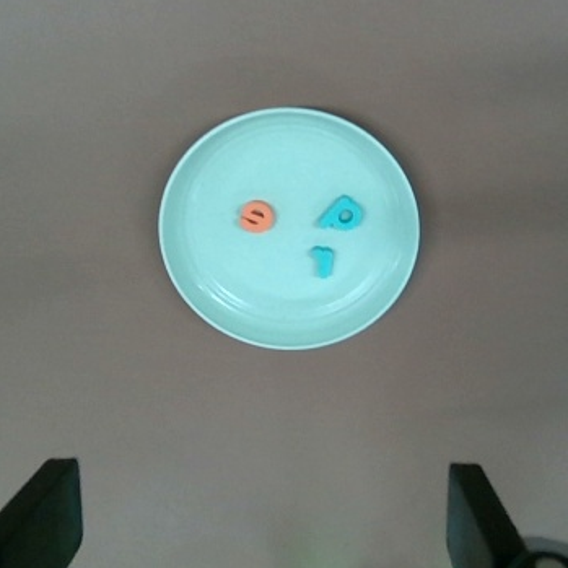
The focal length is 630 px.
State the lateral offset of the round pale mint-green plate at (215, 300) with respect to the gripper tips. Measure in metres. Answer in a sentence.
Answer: The lateral offset of the round pale mint-green plate at (215, 300) from the gripper fingertips is 0.065 m left.
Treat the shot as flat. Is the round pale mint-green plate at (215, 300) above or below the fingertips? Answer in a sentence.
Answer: In the shot, the round pale mint-green plate at (215, 300) is above the fingertips.
